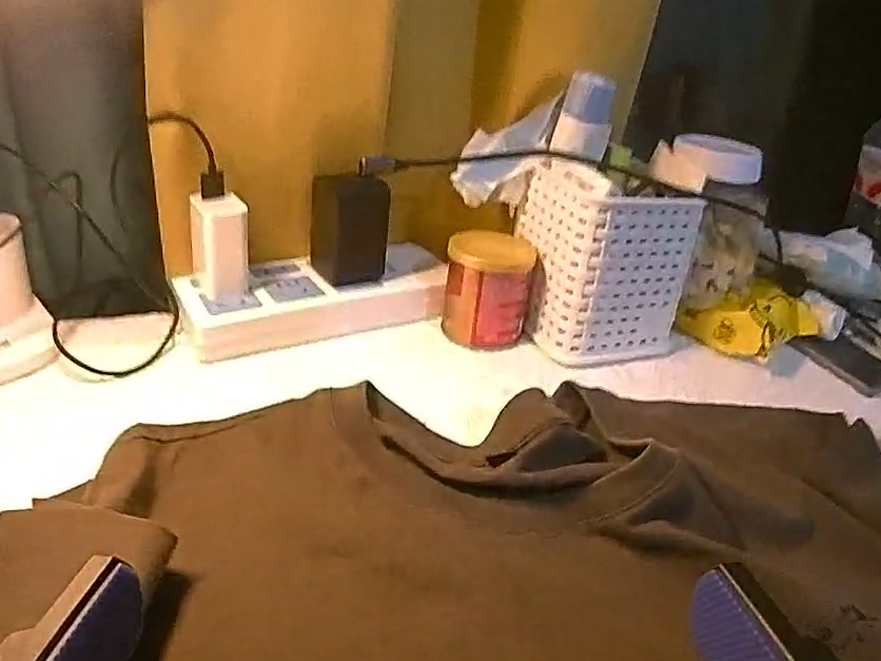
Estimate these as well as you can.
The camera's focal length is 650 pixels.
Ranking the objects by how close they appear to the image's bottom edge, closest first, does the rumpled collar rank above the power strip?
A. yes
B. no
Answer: A
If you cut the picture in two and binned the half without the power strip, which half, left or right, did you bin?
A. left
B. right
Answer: B
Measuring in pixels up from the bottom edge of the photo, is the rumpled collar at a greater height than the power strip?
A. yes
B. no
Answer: B
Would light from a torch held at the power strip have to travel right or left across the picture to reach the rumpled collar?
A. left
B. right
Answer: B
